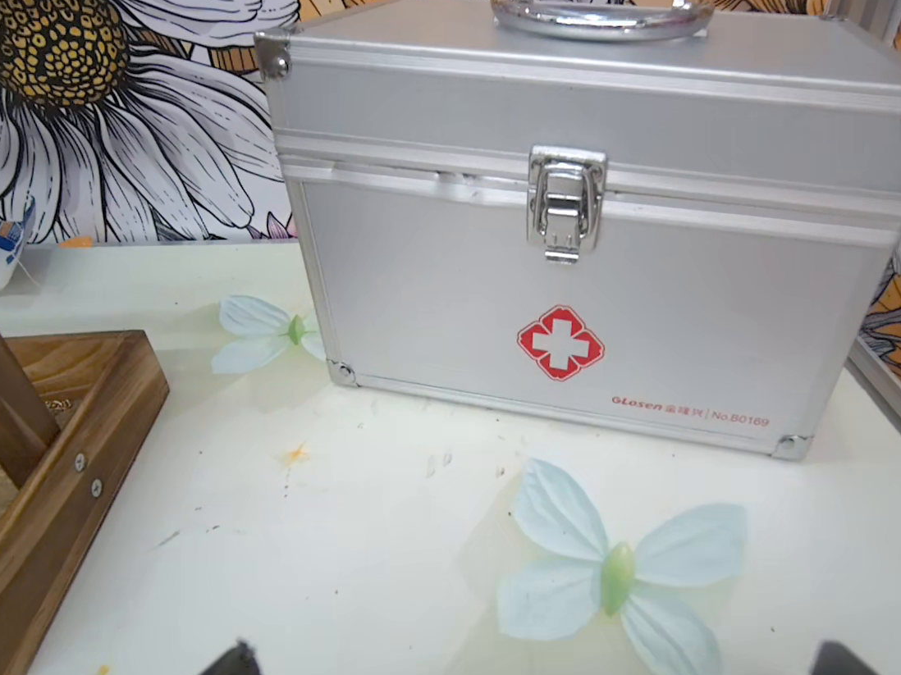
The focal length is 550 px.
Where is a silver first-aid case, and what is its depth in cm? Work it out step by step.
Pixel: (599, 225)
Edge pixels: (278, 151), (890, 252)
Size in pixels = √((890 - 278)² + (252 - 151)²) = 620 px
Actual size ≈ 25.0 cm
Depth = focal length × actual size / size in pixels = 550 × 25.0 / 620 = 22.2 cm
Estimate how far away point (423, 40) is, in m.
0.219
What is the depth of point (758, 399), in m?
0.261
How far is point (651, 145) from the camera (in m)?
0.205
